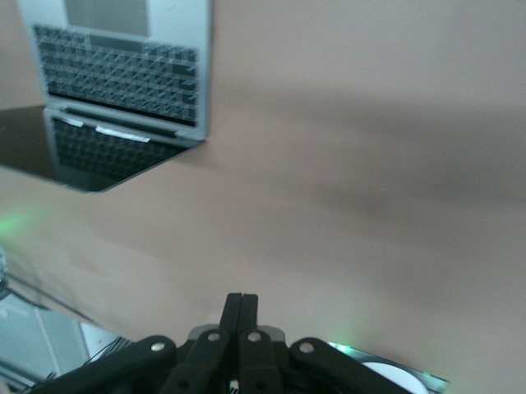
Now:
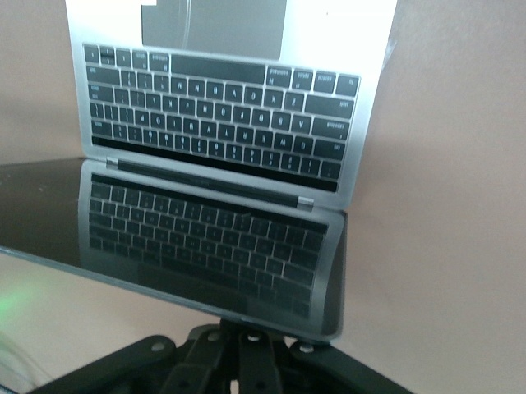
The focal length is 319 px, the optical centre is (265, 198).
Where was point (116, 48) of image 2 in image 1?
[53, 27]
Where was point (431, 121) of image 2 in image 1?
[245, 79]
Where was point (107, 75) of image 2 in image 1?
[49, 47]
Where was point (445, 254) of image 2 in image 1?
[269, 171]
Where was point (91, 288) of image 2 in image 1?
[62, 204]
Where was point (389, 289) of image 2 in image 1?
[242, 197]
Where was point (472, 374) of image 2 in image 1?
[300, 257]
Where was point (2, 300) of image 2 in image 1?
[5, 215]
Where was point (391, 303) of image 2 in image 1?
[244, 207]
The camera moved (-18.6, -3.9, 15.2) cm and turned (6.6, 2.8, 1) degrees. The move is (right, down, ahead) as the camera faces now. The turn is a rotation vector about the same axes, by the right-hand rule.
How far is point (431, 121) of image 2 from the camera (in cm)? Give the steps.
Match in image 1: (245, 79)
Lens distortion: small
Corrected for the turn = (245, 79) rotated by (-6.6, -2.8, -1) degrees = (229, 119)
Parallax in x = 229 - 431 = -202 px
Pixels from centre = 229 - 265 = -36 px
Depth = (focal length * move right - pixels from centre * move ahead) / parallax = (319 * (-18.6) - (-36) * 15.2) / (-202) = (-5933.4 - (-547.2)) / (-202) = -5386.2 / (-202) = 26.7 cm
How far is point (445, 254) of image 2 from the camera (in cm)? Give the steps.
Match in image 1: (269, 171)
Lens distortion: small
Corrected for the turn = (269, 171) rotated by (-6.6, -2.8, -1) degrees = (253, 208)
Parallax in x = 253 - 445 = -192 px
Pixels from centre = 253 - 265 = -12 px
Depth = (focal length * move right - pixels from centre * move ahead) / parallax = (319 * (-18.6) - (-12) * 15.2) / (-192) = (-5933.4 - (-182.4)) / (-192) = -5751 / (-192) = 30.0 cm
